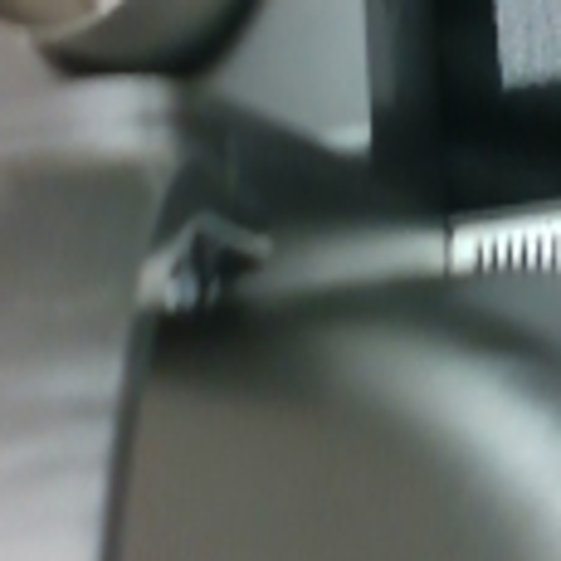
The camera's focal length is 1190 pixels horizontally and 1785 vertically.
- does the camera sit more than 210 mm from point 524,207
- Yes
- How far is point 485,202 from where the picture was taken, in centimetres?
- ~46 cm
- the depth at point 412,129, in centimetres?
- ~40 cm
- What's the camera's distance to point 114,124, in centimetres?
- ~21 cm
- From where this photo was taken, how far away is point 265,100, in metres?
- ~0.35 m
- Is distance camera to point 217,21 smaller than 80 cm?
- Yes
